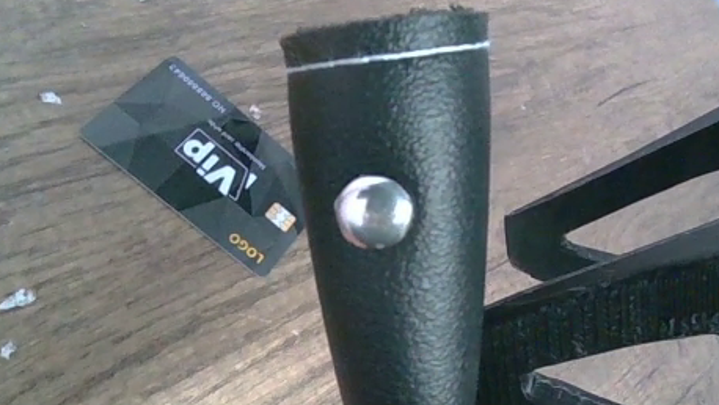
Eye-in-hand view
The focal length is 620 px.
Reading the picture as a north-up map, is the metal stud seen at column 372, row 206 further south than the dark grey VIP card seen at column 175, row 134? yes
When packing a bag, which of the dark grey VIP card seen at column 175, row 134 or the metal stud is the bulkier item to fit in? the dark grey VIP card
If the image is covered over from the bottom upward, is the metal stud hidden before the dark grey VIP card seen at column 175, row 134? yes
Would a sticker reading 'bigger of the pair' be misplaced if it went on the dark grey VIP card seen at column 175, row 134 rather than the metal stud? no
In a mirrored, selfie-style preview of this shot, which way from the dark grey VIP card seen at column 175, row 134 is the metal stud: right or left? left
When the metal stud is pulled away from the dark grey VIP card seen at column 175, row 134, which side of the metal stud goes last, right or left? left
